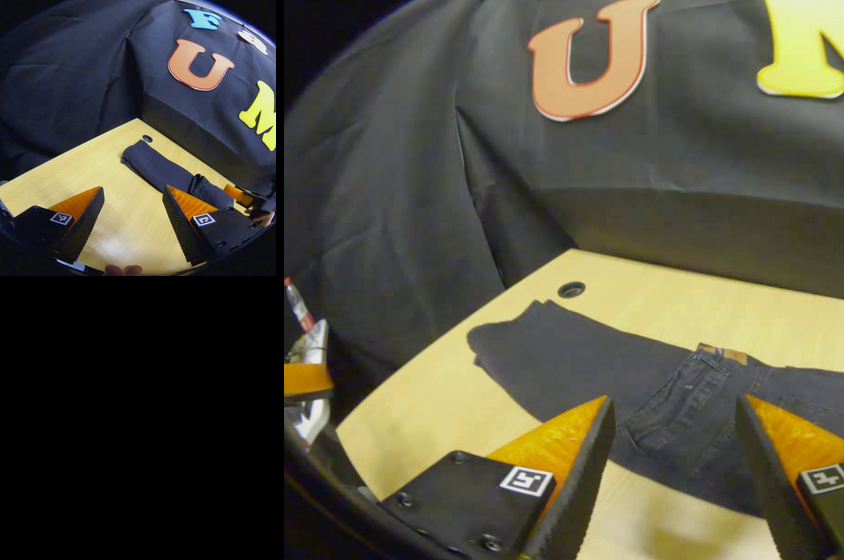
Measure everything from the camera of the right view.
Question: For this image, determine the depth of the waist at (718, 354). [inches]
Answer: 10.8 in

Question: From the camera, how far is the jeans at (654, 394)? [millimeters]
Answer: 280 mm

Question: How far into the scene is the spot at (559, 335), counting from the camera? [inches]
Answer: 18.2 in

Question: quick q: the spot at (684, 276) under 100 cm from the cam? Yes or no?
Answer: Yes

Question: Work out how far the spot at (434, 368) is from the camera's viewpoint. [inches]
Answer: 19.0 in

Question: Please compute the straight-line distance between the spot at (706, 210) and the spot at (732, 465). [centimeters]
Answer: 41.6 cm

